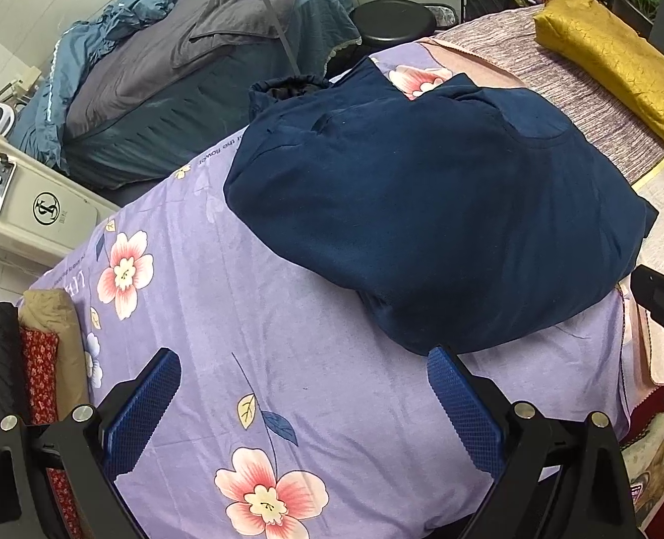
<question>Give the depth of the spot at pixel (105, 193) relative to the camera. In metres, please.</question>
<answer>1.486 m.</answer>
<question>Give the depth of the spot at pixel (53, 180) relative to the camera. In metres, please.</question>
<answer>0.848 m.</answer>
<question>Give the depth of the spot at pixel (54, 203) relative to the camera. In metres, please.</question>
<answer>0.870 m.</answer>
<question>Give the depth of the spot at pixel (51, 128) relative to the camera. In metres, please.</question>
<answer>0.821 m.</answer>
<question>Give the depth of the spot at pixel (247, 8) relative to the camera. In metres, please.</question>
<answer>0.548 m.</answer>
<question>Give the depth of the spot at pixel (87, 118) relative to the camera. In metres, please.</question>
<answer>0.858 m.</answer>
